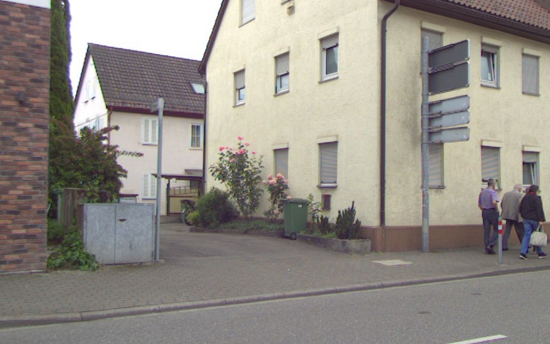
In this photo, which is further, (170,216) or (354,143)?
(170,216)

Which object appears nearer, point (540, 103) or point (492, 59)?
point (492, 59)

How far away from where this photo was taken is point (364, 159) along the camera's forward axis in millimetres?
13349

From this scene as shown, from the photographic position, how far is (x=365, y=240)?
12998mm

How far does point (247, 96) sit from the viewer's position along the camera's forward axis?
18.3m

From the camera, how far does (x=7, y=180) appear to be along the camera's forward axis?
883cm

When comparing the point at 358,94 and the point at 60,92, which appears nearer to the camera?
the point at 358,94

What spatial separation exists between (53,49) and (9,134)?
32.5 ft

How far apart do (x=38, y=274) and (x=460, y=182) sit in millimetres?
10674

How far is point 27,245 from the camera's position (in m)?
8.90

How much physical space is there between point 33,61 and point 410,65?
8.81m

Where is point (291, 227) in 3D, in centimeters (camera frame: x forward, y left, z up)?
(1478, -44, -141)

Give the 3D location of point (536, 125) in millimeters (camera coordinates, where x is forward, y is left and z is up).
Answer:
(16675, -7772, 1330)

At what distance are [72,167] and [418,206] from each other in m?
9.04

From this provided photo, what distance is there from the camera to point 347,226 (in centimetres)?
1319

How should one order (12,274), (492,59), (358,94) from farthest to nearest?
1. (492,59)
2. (358,94)
3. (12,274)

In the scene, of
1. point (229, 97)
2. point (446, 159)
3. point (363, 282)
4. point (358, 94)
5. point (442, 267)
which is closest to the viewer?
point (363, 282)

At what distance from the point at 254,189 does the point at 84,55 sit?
66.0 ft

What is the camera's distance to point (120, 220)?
9.90m

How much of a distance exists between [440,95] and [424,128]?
83 centimetres

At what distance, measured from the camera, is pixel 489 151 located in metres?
15.5

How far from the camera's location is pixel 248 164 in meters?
17.8

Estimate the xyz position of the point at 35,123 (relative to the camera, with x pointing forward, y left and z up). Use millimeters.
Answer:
(9018, 3899, 764)
